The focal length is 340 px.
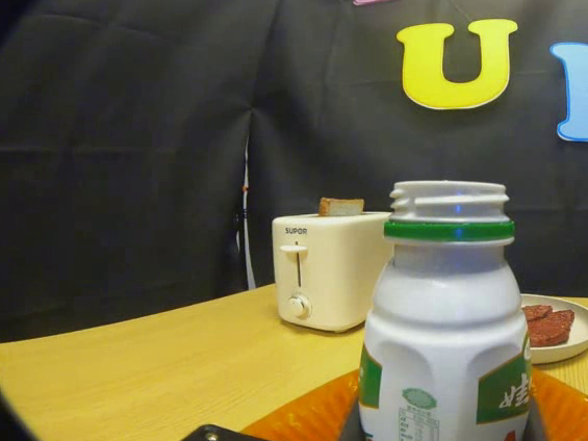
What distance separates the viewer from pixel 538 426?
0.212 ft

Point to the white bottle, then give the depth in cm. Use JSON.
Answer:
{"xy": [441, 367], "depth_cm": 7.3}

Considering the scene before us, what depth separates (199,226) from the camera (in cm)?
94.4

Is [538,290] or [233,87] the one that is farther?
[233,87]

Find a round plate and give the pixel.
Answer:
(577, 341)

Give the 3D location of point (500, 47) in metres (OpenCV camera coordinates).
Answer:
(0.450, -0.519, 0.639)

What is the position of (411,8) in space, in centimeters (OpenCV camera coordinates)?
(25.0, -71.3, 78.0)

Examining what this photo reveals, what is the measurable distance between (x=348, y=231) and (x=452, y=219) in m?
0.327

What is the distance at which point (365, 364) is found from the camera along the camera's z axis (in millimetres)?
94

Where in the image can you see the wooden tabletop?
[139, 378]

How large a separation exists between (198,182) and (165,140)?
16.5 cm

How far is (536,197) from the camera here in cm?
59.6

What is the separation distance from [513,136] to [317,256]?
0.566 metres

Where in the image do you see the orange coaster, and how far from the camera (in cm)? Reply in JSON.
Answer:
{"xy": [306, 414], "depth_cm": 10.0}

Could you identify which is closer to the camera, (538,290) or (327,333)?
(327,333)

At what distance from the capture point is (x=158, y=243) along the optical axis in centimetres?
87.1

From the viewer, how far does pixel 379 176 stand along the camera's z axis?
804 millimetres

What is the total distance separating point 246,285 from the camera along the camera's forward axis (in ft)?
3.465

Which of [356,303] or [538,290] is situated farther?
[538,290]

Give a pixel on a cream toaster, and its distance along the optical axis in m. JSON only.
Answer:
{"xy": [327, 268], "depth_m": 0.402}

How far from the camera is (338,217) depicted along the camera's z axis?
17.37 inches

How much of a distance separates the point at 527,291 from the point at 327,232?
0.537 meters
